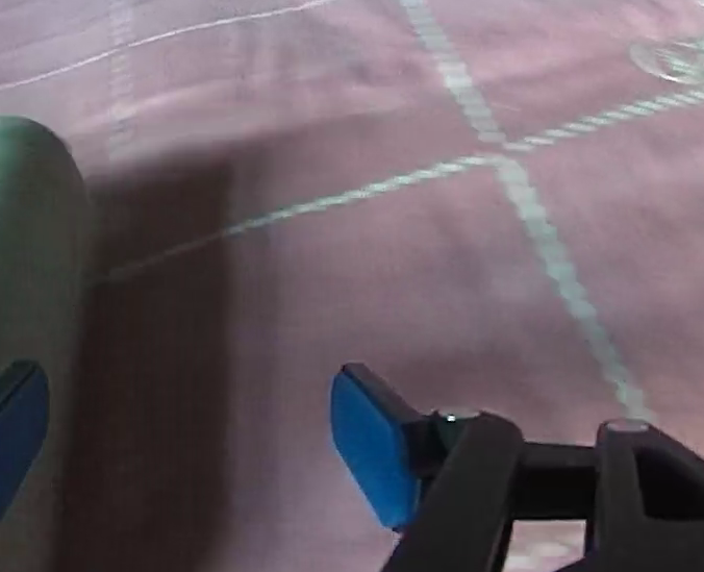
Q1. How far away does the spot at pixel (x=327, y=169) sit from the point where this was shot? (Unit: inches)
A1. approx. 11.0 inches

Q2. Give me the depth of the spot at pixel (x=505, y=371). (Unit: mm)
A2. approx. 225 millimeters

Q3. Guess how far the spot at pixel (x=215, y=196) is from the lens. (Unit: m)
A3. approx. 0.278 meters

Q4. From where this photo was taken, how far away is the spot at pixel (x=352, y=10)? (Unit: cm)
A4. approx. 34.2 centimeters

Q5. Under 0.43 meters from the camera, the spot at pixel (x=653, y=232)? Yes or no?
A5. yes

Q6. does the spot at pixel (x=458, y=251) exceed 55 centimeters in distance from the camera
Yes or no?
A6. no

